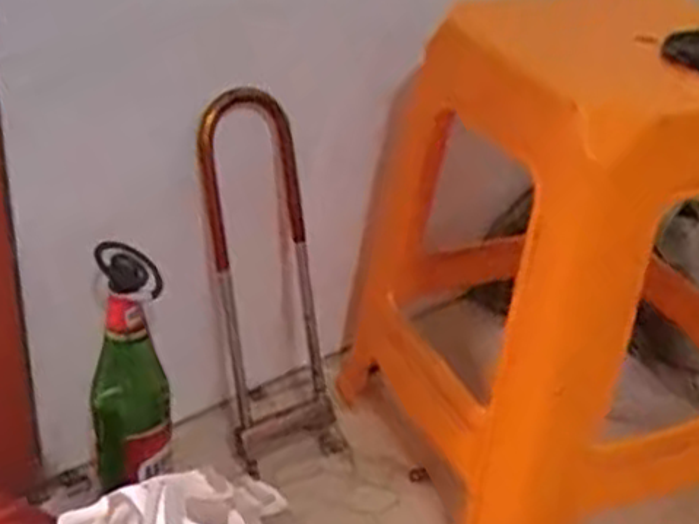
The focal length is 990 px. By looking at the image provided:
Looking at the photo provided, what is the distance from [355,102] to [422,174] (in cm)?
17.4

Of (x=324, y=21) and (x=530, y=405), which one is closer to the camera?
(x=530, y=405)

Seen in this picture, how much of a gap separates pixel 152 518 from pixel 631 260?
418 mm

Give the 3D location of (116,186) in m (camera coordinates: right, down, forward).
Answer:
(-0.239, -0.078, 1.014)

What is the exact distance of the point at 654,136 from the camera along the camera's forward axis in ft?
2.480

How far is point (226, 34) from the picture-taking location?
899 millimetres

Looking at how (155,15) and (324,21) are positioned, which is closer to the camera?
(155,15)

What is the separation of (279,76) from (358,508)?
442 millimetres

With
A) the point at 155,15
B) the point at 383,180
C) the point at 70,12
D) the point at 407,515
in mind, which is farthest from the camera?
the point at 383,180

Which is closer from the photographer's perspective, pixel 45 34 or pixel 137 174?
pixel 45 34

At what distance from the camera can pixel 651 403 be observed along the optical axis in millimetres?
1204

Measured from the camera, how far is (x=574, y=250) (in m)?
0.771

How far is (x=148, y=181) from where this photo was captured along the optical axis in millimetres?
1014

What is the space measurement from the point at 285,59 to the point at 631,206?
1.354 feet

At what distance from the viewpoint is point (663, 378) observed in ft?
3.923

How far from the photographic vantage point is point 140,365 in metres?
0.848

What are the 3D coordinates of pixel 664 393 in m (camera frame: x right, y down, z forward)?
(0.379, 0.158, 1.198)

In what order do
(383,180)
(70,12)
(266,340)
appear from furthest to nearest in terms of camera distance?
(266,340)
(383,180)
(70,12)

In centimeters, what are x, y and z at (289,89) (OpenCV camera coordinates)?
(-6.3, -18.2, 104.8)

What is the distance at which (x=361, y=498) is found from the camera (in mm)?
972

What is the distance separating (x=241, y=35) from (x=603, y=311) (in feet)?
1.355

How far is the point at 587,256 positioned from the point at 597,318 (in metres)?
0.059

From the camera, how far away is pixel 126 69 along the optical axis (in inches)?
34.16
